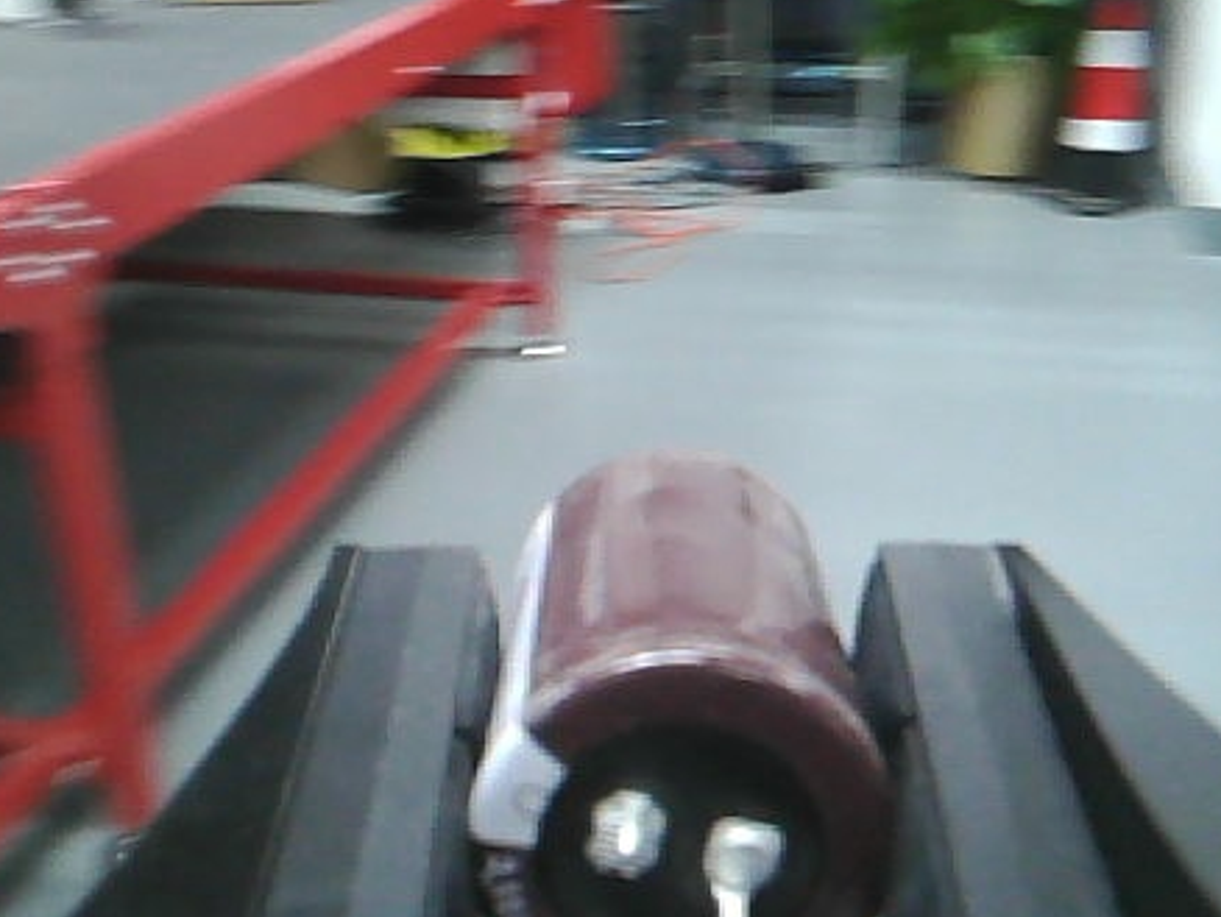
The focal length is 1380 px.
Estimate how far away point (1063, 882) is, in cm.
7.6
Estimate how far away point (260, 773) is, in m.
0.083
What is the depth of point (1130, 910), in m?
0.074
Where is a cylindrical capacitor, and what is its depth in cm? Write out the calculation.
Pixel: (678, 801)
Opposite edges: (494, 719), (859, 719)
Span in the image = 859 - 494 = 365 px
Real span ≈ 2.4 cm
Distance from the camera = focal length · real span / span in the image = 1380 · 2.4 / 365 = 9.1 cm
